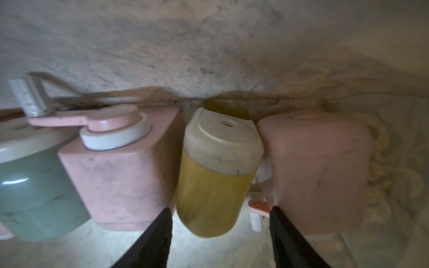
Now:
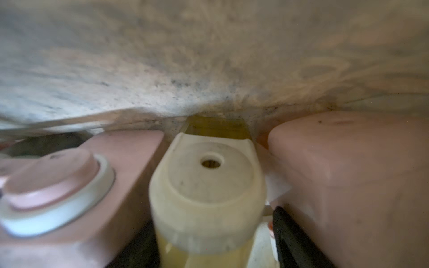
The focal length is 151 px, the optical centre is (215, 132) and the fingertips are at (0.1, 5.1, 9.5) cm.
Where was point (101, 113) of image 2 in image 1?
[139, 90]
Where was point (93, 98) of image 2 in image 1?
[139, 76]
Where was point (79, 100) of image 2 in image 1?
[128, 77]
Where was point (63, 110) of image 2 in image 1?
[113, 84]
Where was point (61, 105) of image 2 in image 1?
[114, 79]
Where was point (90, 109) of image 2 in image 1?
[132, 86]
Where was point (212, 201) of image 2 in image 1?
[231, 141]
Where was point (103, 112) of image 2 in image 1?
[141, 89]
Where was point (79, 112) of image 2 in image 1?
[124, 87]
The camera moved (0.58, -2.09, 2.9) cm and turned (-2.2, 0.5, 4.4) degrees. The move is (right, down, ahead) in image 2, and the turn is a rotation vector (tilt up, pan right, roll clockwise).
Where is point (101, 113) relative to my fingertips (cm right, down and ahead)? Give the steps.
Same point in image 1: (139, 90)
Lens distortion: small
Without the rotation = (139, 90) rotated by (2.2, -0.5, -4.4) degrees = (133, 90)
Parallax in x = 133 - 101 = 32 px
Pixels from centre = 133 - 215 = -82 px
Depth = (focal length × move right - pixels from centre × move ahead) / parallax = (151 × 0.58 - (-82) × 2.9) / 32 = (87.58 - (-237.8)) / 32 = 325.38 / 32 = 10.2 cm
Right of the camera = (x - centre x) × depth / focal length = (101 - 215) × 10.2 / 151 = -7.7 cm
Down from the camera = (y - centre y) × depth / focal length = (113 - 132) × 10.2 / 151 = -1.3 cm
From the fingertips = (right, down, depth) - fingertips = (-7.7, -1.3, 10.2) - (0.1, 5.1, 9.5) = (-7.8, -6.4, 0.7) cm
Between the fingers? no
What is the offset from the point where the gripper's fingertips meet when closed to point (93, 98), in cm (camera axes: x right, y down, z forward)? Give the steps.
Same point in image 1: (139, 76)
Lens distortion: small
Without the rotation = (139, 76) rotated by (2.2, -0.5, -4.4) degrees = (132, 75)
Parallax in x = 132 - 93 = 39 px
Pixels from centre = 132 - 215 = -83 px
Depth = (focal length × move right - pixels from centre × move ahead) / parallax = (151 × 0.58 - (-83) × 2.9) / 39 = (87.58 - (-240.7)) / 39 = 328.28 / 39 = 8.4 cm
Right of the camera = (x - centre x) × depth / focal length = (93 - 215) × 8.4 / 151 = -6.8 cm
Down from the camera = (y - centre y) × depth / focal length = (98 - 132) × 8.4 / 151 = -1.9 cm
From the fingertips = (right, down, depth) - fingertips = (-6.8, -1.9, 8.4) - (0.1, 5.1, 9.5) = (-6.9, -7.0, -1.1) cm
Between the fingers? no
